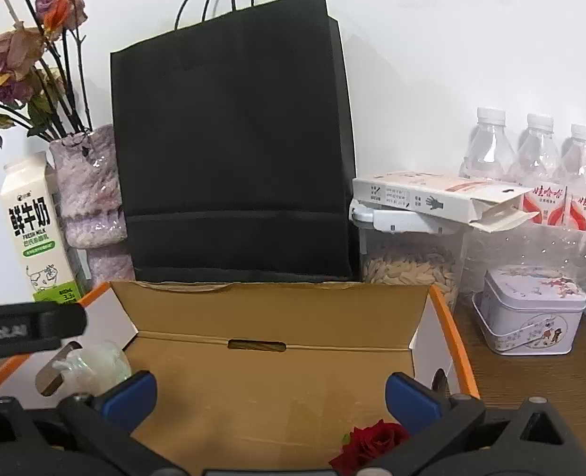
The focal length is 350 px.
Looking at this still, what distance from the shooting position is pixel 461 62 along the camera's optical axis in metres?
0.331

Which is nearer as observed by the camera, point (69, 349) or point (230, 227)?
point (69, 349)

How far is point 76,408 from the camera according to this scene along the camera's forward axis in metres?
0.068

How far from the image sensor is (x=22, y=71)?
26.7cm

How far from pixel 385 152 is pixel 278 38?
18.5 centimetres

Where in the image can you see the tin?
[531, 312]

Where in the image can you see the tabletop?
[555, 400]

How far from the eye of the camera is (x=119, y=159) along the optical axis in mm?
358

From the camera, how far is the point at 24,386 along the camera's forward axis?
20.3 centimetres

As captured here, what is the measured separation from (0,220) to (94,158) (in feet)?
1.742

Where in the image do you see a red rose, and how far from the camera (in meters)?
(373, 442), 0.171 meters

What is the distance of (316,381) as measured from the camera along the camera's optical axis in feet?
0.913

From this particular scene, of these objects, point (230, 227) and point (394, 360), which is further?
point (230, 227)

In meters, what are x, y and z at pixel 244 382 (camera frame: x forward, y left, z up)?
(0.282, 0.041, -0.124)

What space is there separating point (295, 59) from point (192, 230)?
200 mm

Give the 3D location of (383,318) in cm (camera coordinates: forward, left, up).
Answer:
(29.7, -8.0, -6.9)

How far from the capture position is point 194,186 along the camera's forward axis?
34.4cm

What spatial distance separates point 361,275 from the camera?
342 mm

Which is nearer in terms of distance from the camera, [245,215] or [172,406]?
[172,406]

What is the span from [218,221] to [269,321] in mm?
111
